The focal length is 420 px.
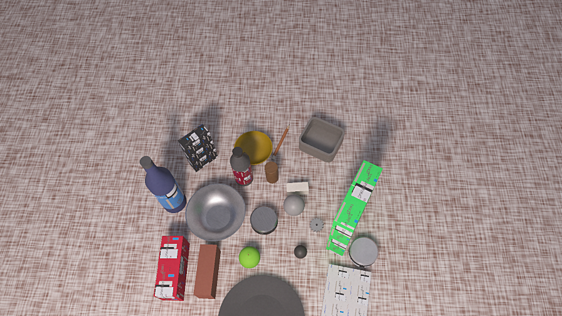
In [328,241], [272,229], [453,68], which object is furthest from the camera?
[453,68]

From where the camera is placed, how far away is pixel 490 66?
156.0cm

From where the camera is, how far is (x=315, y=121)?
1437 mm

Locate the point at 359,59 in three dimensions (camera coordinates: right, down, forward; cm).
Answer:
(29.4, -36.9, 158.9)

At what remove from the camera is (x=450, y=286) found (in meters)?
1.218

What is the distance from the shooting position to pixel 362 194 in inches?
41.36

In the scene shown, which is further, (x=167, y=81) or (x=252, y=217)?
(x=167, y=81)

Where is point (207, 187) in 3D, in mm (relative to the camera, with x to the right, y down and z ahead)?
(-231, 93, 1322)

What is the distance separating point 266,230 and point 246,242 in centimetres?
7.6

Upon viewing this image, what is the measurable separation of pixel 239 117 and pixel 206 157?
20.6 centimetres

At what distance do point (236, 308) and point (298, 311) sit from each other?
0.177m

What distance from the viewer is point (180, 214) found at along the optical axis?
1.336 metres

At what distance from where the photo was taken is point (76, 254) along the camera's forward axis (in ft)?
4.230

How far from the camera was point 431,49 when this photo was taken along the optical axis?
1602 millimetres

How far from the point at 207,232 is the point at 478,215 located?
0.839 metres

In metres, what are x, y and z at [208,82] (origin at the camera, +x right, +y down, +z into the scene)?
(-0.268, -0.280, 1.562)

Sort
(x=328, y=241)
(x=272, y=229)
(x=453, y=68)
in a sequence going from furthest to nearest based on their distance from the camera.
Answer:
(x=453, y=68), (x=272, y=229), (x=328, y=241)

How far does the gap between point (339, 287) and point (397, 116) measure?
631mm

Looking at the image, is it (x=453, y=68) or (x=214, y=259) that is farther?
(x=453, y=68)

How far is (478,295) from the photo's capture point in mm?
1204

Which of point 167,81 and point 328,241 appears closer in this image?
point 328,241

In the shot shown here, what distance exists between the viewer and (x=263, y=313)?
119.5 centimetres

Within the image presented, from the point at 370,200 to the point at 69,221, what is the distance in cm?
95.4
